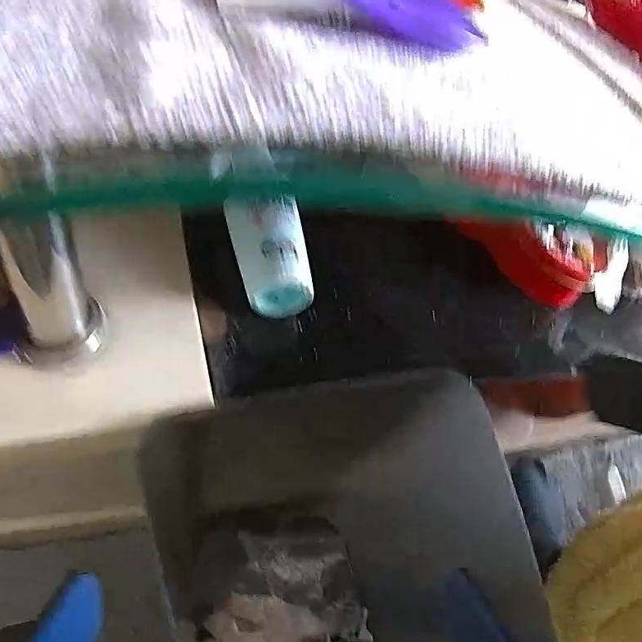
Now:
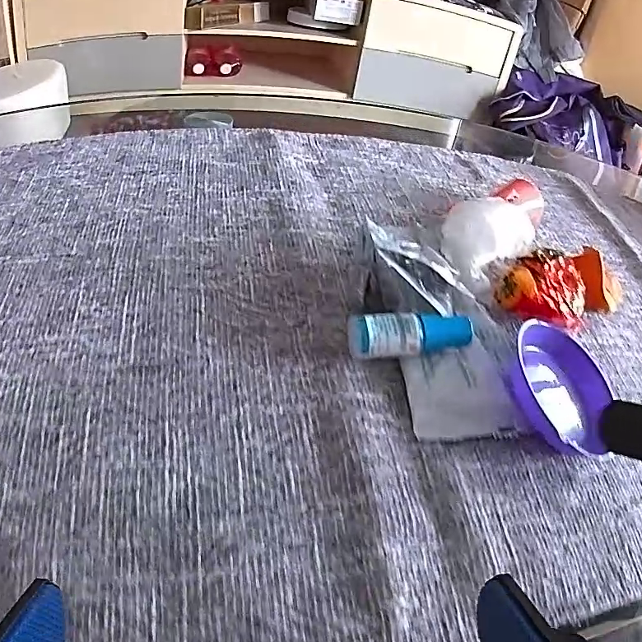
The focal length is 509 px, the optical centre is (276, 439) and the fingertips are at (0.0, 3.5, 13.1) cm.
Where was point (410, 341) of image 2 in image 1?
out of view
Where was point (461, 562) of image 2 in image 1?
[260, 74]
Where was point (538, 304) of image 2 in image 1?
out of view
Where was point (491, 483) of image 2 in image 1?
[309, 42]
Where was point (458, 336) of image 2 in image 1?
out of view
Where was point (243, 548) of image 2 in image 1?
out of view
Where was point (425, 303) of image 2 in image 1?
out of view
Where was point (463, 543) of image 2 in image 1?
[265, 64]
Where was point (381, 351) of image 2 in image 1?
out of view
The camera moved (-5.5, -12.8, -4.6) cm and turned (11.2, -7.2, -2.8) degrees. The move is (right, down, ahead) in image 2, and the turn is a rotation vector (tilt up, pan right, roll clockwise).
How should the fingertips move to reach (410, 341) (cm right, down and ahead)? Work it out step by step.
Match in image 1: out of view, so can't triangulate
Estimated depth ≈ 21.5 cm
Right of the camera ≈ 5.9 cm
Down from the camera ≈ -4.3 cm
Offset = (right, down, depth) - fingertips = (5.9, -4.3, 21.5) - (0.0, 3.5, 13.1) = (5.9, -7.8, 8.4) cm
Between the fingers? no
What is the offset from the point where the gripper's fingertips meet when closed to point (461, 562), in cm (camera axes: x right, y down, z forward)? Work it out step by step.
Match in image 1: (260, 74)
Lens distortion: too large to triangulate
Estimated depth ≈ 18.1 cm
Right of the camera ≈ 7.1 cm
Down from the camera ≈ 4.7 cm
Offset = (right, down, depth) - fingertips = (7.1, 4.7, 18.1) - (0.0, 3.5, 13.1) = (7.1, 1.2, 5.0) cm
Between the fingers? no
